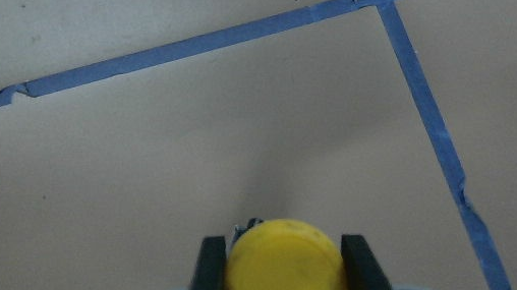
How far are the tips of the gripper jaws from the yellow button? around 0.8 inches
